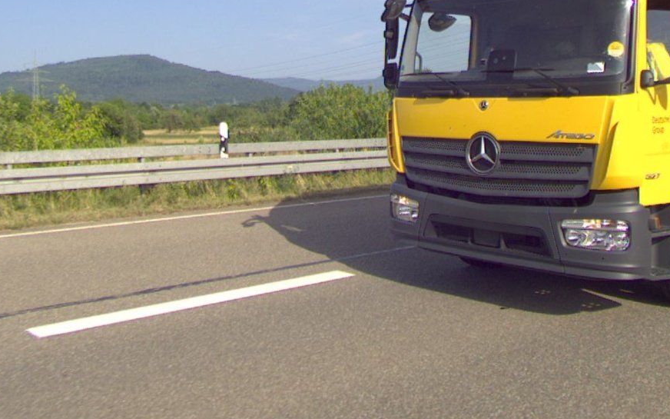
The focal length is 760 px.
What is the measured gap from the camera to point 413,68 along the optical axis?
7.21 m

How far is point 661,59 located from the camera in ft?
18.0

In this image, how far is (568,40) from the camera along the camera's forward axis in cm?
720

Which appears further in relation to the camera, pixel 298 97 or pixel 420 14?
pixel 298 97

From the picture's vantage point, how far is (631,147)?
530cm

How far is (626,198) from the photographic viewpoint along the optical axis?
5.36m

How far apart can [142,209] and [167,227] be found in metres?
1.44

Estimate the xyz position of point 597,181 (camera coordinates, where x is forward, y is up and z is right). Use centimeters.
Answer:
(552, 20, 186)

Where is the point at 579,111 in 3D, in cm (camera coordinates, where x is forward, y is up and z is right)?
(554, 69, 176)

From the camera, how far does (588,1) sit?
700cm

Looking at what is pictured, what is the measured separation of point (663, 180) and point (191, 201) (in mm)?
7368

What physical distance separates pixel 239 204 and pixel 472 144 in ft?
19.2

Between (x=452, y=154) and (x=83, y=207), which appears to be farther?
(x=83, y=207)

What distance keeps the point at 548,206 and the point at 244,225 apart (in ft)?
15.3

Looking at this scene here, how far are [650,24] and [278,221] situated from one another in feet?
18.5

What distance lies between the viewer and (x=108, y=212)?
405 inches

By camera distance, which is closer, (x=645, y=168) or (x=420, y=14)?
(x=645, y=168)

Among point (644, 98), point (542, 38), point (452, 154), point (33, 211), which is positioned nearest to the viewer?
point (644, 98)

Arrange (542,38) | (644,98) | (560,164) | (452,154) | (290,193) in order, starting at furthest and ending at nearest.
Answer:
(290,193) > (542,38) > (452,154) > (560,164) > (644,98)

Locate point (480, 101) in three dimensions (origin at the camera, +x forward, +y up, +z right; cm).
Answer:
(621, 85, 119)

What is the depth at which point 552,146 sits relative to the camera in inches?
224

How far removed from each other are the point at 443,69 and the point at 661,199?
229 centimetres

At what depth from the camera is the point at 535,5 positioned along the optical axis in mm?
7401
